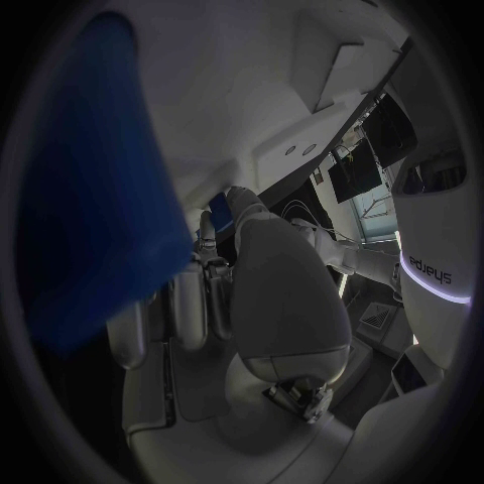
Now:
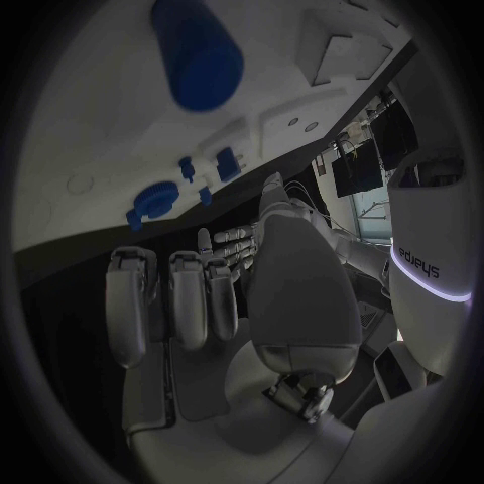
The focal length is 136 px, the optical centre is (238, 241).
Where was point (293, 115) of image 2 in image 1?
[290, 144]
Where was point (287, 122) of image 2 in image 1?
[284, 152]
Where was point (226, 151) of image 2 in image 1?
[218, 196]
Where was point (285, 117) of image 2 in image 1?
[282, 148]
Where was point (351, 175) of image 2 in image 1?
[349, 180]
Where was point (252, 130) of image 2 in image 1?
[246, 167]
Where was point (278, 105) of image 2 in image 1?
[273, 136]
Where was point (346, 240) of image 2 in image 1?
[352, 250]
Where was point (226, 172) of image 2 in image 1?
[219, 219]
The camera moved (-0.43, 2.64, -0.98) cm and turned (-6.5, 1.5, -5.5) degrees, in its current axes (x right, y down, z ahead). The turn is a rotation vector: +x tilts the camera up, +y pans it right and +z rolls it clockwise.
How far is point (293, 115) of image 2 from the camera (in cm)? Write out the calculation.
In image 1: (290, 144)
Lens distortion: too large to triangulate
Depth ≈ 11.6 cm
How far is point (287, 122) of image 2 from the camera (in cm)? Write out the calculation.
In image 1: (284, 152)
Lens distortion: too large to triangulate
Depth ≈ 12.7 cm
